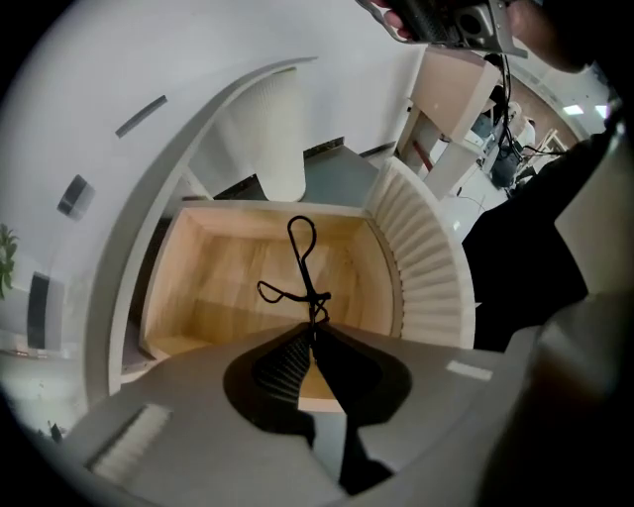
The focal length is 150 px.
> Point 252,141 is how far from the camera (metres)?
0.525
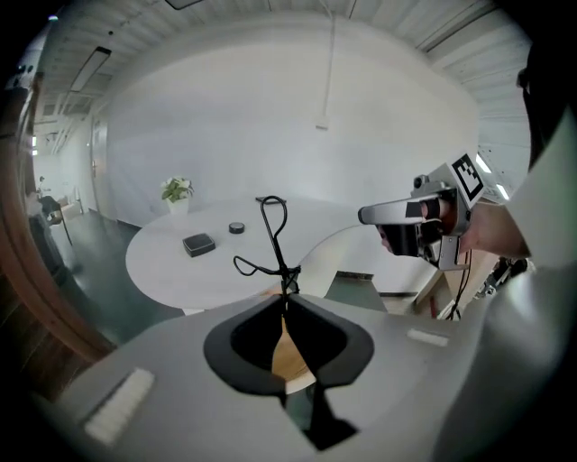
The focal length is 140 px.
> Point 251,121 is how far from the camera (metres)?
0.876
